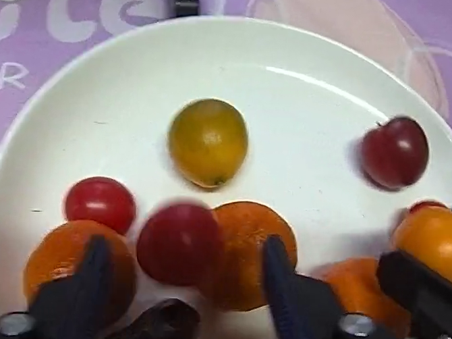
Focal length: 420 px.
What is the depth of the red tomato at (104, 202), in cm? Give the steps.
Actual size ≈ 2.9 cm
Endpoints: (67, 193), (136, 211)
Size in pixels = √((136 − 67)² + (211 − 193)²) = 71 px
Depth = focal length × actual size ÷ size in pixels = 420 × 2.9 ÷ 71 = 17.2 cm
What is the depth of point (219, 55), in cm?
23.7
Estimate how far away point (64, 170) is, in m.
0.188
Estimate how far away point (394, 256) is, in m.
0.120
